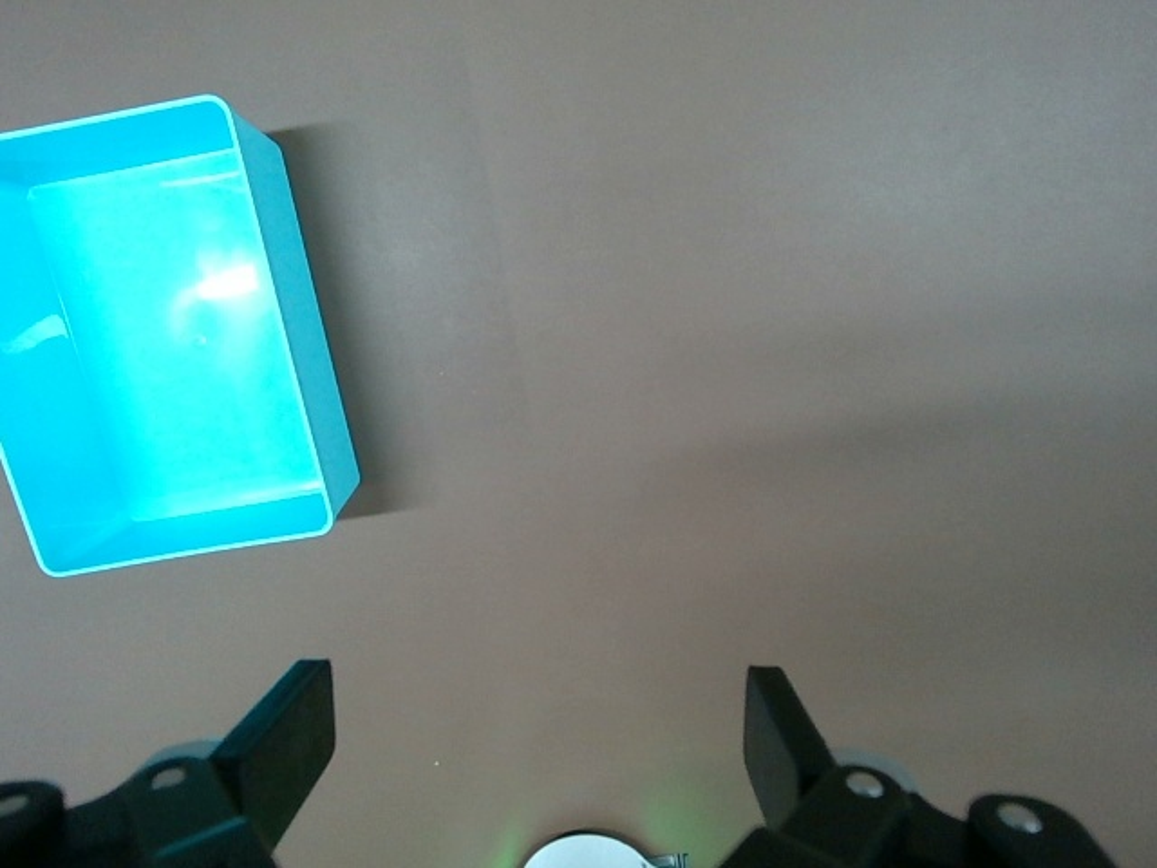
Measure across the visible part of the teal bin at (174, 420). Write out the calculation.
Actual size ≈ 33.0 cm
Edge pixels: (112, 115), (196, 551)
Apparent size = √((196 − 112)² + (551 − 115)²) = 444 px
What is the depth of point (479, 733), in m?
0.695
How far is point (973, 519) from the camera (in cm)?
63.9
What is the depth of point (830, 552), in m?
0.647
